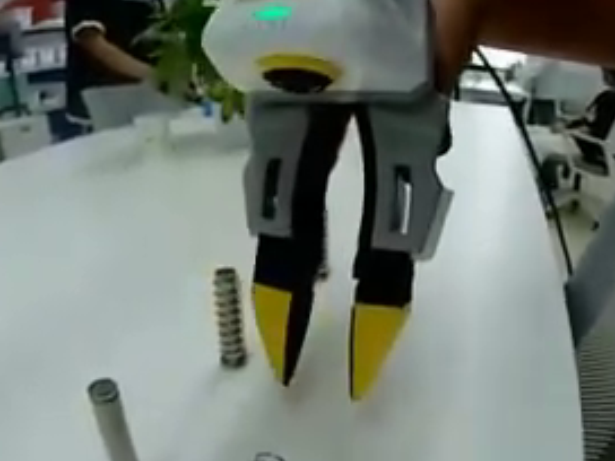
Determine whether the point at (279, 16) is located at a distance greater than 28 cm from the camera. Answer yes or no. No.
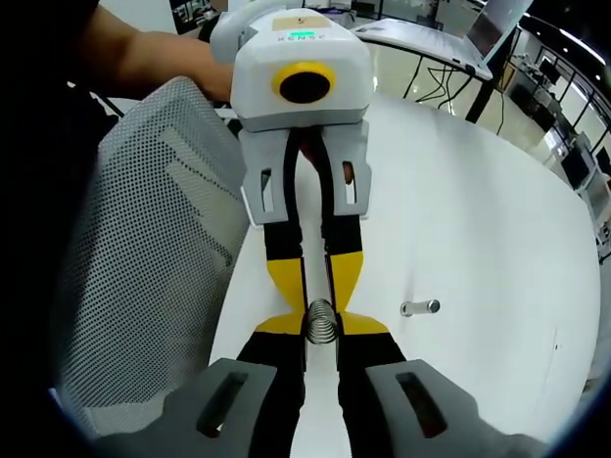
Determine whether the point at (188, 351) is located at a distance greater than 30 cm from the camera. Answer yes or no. No.
